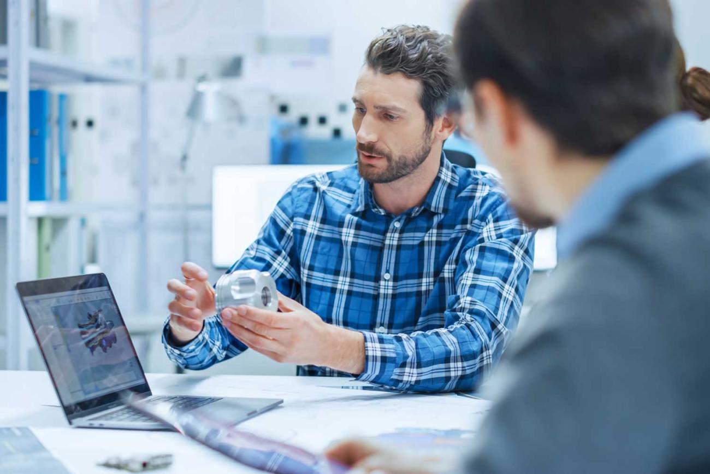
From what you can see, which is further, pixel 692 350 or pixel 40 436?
pixel 40 436

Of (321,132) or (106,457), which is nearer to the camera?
(106,457)

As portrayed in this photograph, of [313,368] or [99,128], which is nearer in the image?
[313,368]

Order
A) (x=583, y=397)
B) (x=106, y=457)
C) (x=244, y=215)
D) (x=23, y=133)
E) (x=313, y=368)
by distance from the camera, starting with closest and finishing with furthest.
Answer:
(x=583, y=397), (x=106, y=457), (x=313, y=368), (x=23, y=133), (x=244, y=215)

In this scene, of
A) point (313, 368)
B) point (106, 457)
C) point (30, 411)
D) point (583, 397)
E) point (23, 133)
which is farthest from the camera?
point (23, 133)

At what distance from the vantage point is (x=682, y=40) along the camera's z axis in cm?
297

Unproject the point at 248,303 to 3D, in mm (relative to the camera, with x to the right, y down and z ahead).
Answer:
(-165, 102, 1134)

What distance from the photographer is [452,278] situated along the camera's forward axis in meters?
1.50

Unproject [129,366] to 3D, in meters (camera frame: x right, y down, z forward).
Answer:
(-0.36, 0.21, 1.18)

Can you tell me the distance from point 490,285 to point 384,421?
43 cm

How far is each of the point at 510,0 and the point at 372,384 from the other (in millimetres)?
963

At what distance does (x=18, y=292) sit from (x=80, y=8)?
85.1 inches

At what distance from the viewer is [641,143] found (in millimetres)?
490

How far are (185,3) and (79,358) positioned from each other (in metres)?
2.40

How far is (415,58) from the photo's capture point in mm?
1579

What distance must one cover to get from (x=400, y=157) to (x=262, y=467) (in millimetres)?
863

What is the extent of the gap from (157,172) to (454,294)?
6.74 feet

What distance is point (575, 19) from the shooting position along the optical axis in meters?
0.50

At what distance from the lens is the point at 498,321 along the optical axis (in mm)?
1375

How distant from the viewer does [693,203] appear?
0.45 m

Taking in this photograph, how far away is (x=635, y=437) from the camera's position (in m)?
0.41

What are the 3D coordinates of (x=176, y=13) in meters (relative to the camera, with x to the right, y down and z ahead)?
(-0.76, -0.96, 3.14)

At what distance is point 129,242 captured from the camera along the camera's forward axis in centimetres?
318
